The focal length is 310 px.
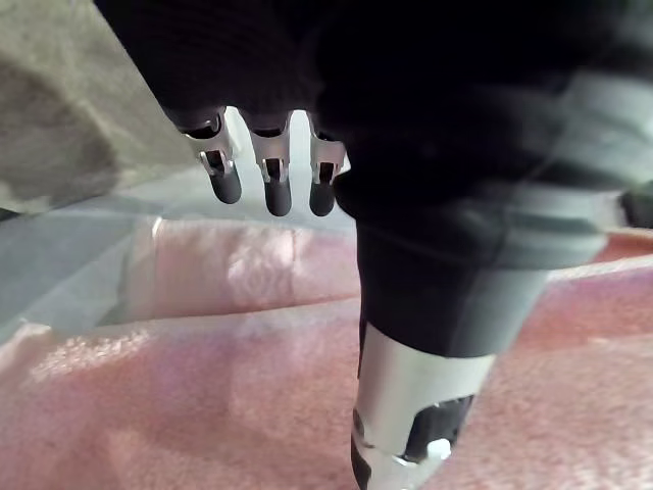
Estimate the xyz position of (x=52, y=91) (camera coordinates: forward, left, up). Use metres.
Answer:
(0.121, 0.113, 0.067)

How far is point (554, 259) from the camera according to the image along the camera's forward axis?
0.186 feet

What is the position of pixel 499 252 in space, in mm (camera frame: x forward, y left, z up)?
(55, -30, 1)

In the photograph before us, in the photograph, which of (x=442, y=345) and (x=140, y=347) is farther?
(x=140, y=347)

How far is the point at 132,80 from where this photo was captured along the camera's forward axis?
0.448ft

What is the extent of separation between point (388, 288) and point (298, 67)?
0.049 m

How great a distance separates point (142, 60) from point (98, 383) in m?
0.154

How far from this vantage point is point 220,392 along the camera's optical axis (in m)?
0.143

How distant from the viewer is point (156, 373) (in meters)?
0.155

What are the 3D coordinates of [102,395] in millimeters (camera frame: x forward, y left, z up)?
(150, 113, -68)

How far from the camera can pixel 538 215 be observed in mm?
55

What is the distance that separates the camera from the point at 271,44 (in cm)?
6.1

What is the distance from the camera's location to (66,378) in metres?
0.156

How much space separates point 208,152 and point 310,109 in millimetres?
83

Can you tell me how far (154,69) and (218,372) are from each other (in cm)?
12.9

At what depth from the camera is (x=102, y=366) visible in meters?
0.158

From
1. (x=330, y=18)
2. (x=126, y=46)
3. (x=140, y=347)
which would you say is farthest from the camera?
(x=140, y=347)

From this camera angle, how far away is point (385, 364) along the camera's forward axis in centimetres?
7.4

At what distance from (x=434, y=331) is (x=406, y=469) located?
0.138ft

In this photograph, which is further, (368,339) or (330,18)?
(368,339)

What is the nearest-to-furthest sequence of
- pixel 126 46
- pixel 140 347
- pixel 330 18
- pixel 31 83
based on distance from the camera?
1. pixel 330 18
2. pixel 126 46
3. pixel 31 83
4. pixel 140 347

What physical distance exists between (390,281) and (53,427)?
0.179 metres

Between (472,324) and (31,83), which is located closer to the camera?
(472,324)
